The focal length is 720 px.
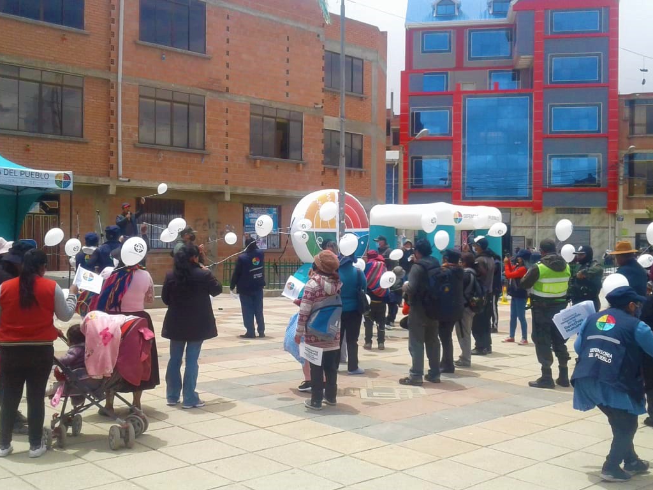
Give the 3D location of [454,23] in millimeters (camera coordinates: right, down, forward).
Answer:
(9131, -15740, 50894)

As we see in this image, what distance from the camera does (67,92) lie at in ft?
72.8

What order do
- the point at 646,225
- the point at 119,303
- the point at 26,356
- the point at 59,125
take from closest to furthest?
the point at 26,356 < the point at 119,303 < the point at 59,125 < the point at 646,225

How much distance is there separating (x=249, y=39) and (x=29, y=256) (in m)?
21.9

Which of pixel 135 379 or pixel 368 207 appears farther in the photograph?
pixel 368 207

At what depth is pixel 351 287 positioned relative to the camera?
9269 millimetres

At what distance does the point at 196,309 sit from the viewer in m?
7.61

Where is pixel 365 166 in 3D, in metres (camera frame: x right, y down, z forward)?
(1.69, -3.39, 30.89)

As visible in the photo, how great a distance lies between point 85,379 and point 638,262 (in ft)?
21.4

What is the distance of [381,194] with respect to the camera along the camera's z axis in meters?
32.1

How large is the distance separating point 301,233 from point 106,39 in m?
13.2

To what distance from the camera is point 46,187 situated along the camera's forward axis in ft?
53.0

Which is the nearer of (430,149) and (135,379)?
(135,379)

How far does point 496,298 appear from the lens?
14.2 meters

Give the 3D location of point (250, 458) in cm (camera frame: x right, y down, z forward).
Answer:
(-65, 181, 611)

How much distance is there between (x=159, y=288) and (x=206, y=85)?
797 cm

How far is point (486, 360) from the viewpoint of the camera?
11312 mm

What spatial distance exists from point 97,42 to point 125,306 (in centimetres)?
1776

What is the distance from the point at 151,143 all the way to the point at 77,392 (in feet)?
60.9

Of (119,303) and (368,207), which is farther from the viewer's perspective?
(368,207)

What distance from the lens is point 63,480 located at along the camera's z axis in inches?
216

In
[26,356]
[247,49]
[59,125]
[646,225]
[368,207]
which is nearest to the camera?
[26,356]

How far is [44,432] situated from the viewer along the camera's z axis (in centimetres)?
620
